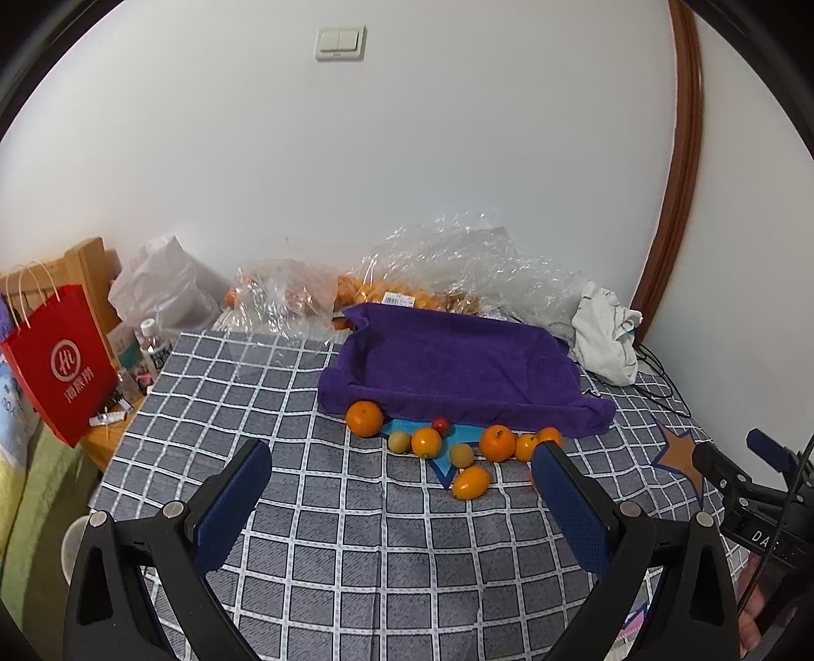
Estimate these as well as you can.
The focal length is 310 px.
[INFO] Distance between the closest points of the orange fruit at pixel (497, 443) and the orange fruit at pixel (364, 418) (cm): 11 cm
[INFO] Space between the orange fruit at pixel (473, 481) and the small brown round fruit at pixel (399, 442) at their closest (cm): 6 cm
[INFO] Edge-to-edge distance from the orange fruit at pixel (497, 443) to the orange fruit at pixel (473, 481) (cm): 3 cm
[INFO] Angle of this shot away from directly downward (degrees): 57 deg
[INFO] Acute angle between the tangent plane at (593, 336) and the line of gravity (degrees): 27 deg
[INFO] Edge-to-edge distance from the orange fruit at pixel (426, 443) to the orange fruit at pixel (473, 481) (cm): 4 cm
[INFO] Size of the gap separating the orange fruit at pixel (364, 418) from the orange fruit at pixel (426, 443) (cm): 4 cm
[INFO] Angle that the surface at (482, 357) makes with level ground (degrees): 2 deg
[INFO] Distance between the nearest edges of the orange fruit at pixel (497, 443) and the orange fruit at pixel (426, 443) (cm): 4 cm
